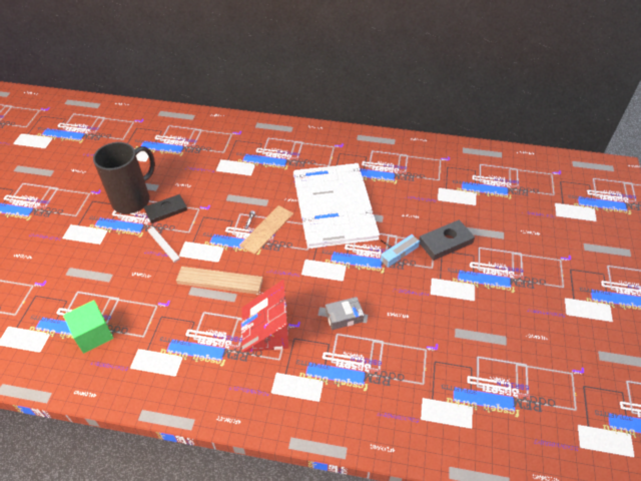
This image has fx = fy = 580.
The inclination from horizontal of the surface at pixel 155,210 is 1°.
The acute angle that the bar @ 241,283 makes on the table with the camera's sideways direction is 9°.
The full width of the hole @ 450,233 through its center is 23 millimetres.
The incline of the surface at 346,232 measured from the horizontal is 1°.
